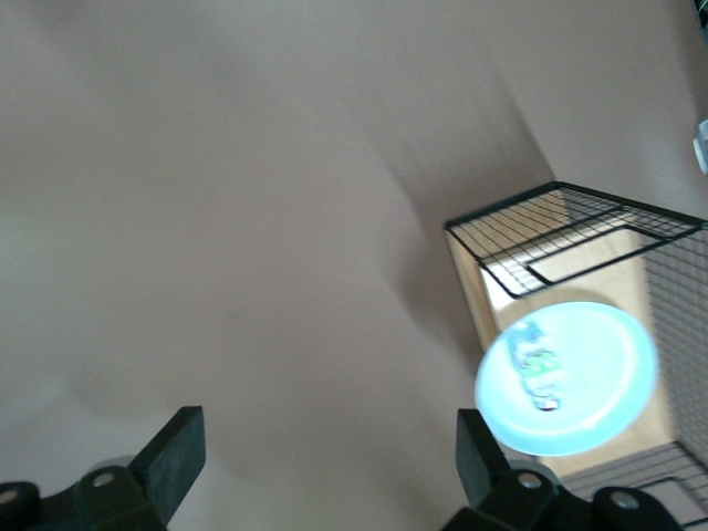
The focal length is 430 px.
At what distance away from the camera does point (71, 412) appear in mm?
649

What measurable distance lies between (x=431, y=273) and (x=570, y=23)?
13.38 inches

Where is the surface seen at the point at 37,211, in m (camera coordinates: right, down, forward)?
(-0.416, -0.076, 0.552)

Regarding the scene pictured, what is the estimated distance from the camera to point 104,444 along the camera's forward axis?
669 millimetres

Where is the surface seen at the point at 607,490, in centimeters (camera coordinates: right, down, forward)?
(5.9, 5.2, 10.0)

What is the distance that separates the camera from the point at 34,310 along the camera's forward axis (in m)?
0.595

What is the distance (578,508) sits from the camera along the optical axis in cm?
10.2

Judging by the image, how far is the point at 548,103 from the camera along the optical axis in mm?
522

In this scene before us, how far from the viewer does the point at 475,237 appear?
50.3 centimetres

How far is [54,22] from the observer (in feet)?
1.588

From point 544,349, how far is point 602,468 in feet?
1.368

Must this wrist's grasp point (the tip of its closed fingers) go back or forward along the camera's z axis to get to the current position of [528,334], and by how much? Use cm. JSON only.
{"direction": "forward", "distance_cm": 27.0}

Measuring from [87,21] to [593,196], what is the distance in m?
0.604

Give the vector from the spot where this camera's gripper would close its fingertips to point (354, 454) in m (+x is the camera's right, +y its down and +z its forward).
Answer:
(0.006, 0.232, 0.520)

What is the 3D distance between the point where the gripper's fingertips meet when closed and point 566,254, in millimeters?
345

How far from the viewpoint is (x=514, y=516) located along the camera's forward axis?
0.294 ft

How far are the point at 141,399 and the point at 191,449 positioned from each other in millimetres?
591

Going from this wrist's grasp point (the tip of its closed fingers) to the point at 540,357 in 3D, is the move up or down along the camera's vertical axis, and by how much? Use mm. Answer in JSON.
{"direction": "down", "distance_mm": 24}

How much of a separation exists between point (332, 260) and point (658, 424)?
0.474m

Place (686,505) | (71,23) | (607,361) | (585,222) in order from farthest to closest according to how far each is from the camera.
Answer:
(686,505) → (71,23) → (607,361) → (585,222)

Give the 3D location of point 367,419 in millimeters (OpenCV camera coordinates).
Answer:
(16, 232, 664)

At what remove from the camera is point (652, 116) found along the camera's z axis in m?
0.530

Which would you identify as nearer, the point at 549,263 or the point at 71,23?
the point at 549,263

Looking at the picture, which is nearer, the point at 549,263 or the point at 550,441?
the point at 549,263

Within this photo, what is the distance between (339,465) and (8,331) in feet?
1.727

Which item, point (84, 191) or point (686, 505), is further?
point (686, 505)

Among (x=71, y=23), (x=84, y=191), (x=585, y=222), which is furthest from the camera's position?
(x=84, y=191)
